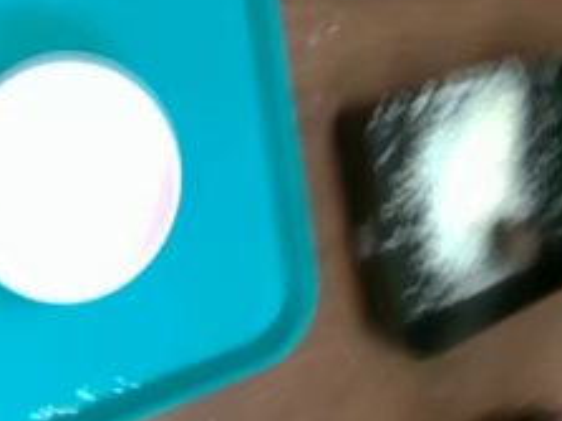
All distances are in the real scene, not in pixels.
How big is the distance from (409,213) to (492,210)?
95mm

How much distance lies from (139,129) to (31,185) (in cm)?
6.9

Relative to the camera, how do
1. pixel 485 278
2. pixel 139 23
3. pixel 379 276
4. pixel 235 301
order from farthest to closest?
pixel 485 278, pixel 379 276, pixel 235 301, pixel 139 23

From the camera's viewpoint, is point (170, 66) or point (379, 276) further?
point (379, 276)

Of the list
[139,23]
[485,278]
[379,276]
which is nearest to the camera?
[139,23]

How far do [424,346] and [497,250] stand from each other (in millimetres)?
109

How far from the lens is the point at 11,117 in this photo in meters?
0.414

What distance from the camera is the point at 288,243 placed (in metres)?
0.547

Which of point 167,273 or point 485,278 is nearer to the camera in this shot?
point 167,273

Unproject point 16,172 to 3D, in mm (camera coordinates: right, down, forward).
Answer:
(-138, -20, 420)

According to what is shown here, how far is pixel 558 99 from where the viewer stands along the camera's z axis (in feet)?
2.326

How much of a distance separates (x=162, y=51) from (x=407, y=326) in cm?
27.6

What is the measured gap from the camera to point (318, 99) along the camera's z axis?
21.98 inches

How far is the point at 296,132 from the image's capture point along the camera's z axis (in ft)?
1.780

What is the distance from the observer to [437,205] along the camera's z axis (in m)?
0.630

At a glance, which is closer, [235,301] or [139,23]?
[139,23]

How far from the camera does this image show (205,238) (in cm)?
51.1

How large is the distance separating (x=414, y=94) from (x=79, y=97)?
27.2cm

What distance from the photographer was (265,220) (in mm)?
537

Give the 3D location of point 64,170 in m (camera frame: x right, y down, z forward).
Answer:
(-0.118, -0.022, 0.437)

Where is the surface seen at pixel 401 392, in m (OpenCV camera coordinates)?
(0.089, 0.135, 0.625)

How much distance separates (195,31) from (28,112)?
122mm

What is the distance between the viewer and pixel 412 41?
60.7 centimetres
